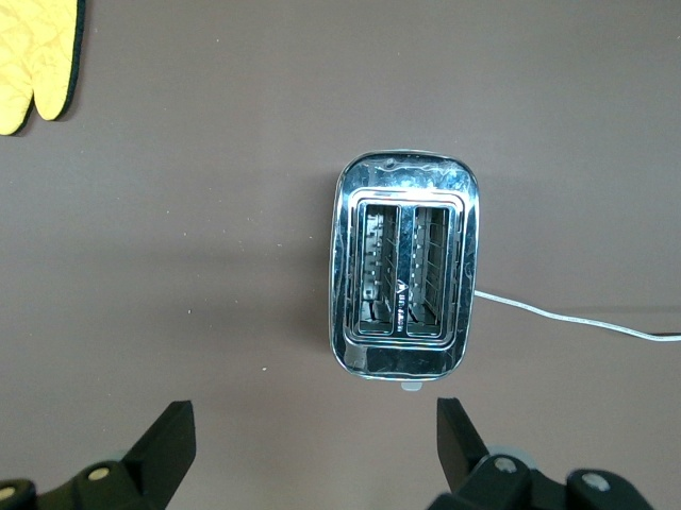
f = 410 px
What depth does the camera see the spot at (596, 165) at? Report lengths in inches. Approximately 23.2 in.
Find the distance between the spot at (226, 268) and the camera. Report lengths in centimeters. Approximately 62.6 cm.
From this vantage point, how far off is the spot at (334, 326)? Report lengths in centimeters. Approximately 44.4 cm.
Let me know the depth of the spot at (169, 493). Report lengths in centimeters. Approximately 12.8 cm.
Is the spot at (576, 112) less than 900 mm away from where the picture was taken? Yes.
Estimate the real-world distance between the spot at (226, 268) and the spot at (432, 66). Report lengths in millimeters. Approximately 423 mm.
